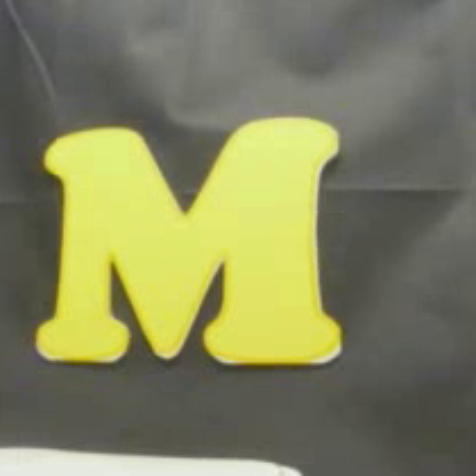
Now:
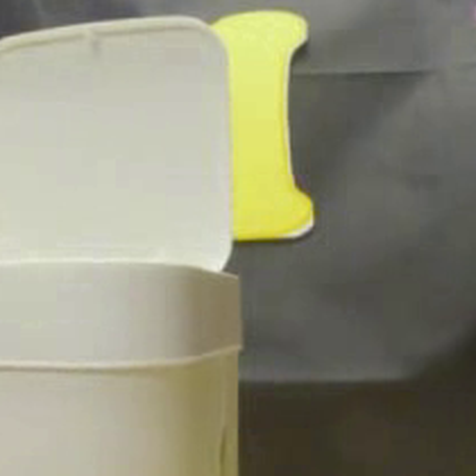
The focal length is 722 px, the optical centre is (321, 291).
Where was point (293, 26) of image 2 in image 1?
[323, 136]
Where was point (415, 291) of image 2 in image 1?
[443, 422]
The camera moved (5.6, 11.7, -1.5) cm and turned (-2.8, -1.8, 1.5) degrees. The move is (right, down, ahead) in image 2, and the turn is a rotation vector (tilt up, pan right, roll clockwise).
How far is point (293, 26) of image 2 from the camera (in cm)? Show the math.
Match in image 1: (323, 136)
Lens distortion: too large to triangulate
Depth ≈ 82.3 cm
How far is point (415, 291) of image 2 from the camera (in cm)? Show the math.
Match in image 1: (443, 422)
Lens distortion: too large to triangulate
Depth ≈ 76.2 cm
